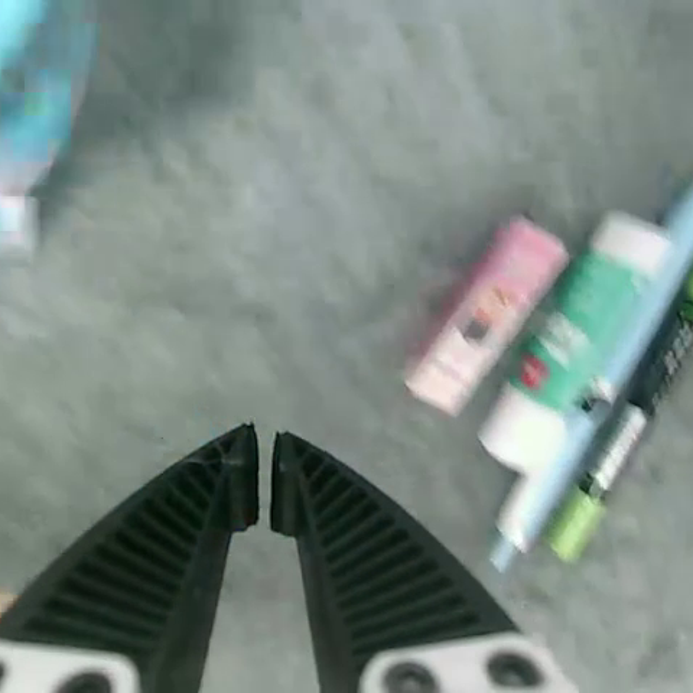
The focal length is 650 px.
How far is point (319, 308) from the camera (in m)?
0.205
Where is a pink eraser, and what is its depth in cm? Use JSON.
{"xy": [482, 311], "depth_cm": 19.4}
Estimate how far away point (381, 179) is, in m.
0.195
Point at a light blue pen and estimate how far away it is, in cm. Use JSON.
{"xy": [653, 311], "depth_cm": 20.4}
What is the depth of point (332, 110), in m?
0.188
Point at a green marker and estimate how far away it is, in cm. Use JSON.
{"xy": [685, 332], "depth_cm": 21.3}
